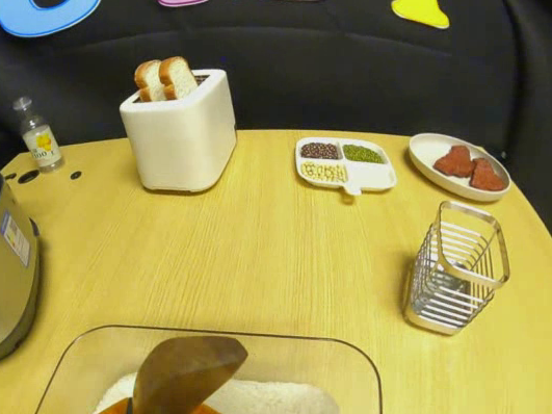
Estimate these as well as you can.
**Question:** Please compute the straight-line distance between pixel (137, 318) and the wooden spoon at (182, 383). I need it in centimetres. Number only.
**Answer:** 26.5

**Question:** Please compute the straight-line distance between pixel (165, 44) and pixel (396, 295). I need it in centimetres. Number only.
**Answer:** 68.7

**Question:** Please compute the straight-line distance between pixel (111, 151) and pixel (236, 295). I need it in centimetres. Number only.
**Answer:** 51.5

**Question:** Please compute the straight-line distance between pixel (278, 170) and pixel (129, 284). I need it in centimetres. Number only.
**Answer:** 32.2

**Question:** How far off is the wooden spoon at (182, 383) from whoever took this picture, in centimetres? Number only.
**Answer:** 8.5

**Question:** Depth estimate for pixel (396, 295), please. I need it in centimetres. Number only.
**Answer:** 34.4

